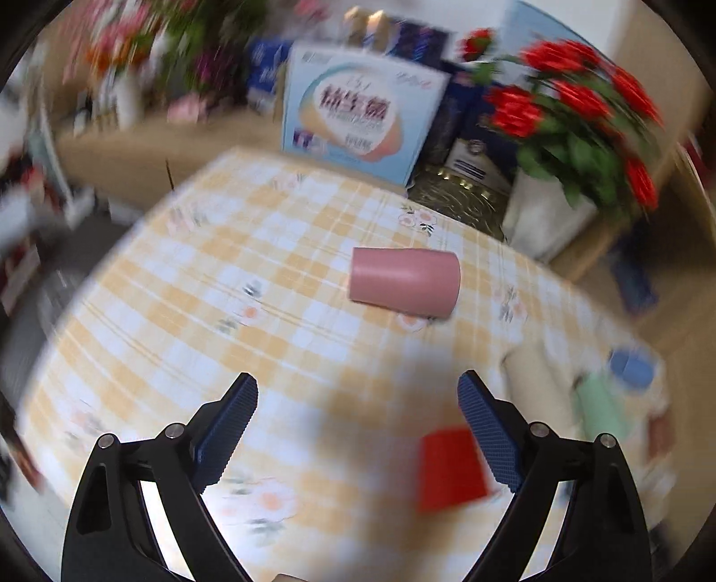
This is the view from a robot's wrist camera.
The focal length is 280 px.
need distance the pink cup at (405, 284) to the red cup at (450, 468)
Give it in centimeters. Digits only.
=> 16.5
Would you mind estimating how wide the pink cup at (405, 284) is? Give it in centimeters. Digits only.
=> 6.8
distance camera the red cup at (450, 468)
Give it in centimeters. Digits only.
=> 16.9
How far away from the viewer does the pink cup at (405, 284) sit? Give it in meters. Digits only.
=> 0.254
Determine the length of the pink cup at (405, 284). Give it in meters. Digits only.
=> 0.105
